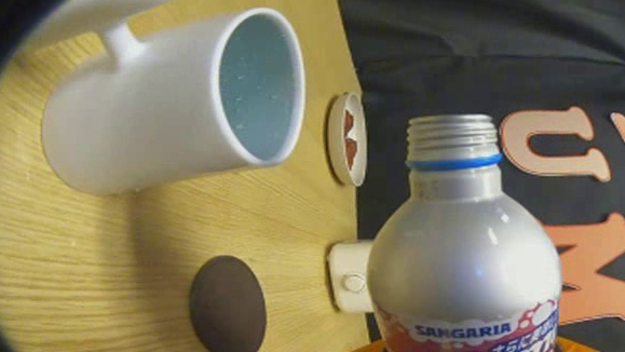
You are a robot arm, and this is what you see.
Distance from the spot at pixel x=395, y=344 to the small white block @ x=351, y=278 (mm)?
Roughly 407 millimetres.
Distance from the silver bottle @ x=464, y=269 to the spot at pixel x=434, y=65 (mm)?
Roughly 918 millimetres.
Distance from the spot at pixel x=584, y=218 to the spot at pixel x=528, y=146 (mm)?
Roughly 257 millimetres.
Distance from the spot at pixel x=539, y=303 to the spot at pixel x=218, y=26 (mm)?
Roughly 128 millimetres.
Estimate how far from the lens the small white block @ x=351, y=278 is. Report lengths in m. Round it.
About 0.49 metres from the camera.
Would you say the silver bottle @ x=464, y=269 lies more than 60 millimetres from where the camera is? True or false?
true
